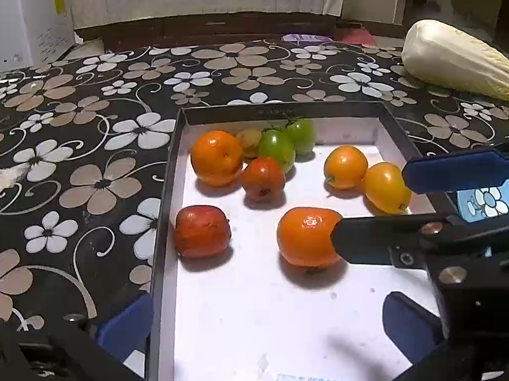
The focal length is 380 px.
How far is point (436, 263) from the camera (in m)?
0.089
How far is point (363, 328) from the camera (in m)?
0.198
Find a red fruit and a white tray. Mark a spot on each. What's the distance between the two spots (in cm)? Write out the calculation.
Red fruit: pixel (200, 226), depth ~ 21.5 cm
White tray: pixel (248, 325), depth ~ 20.0 cm
Offset in the image plane ~ 6.0 cm
Depth offset = 21.5 - 20.0 = 1.5 cm
Total distance = sqrt(offset in the image plane**2 + depth offset**2) = sqrt(6.0**2 + 1.5**2) = 6.2 cm
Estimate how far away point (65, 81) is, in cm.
43.8
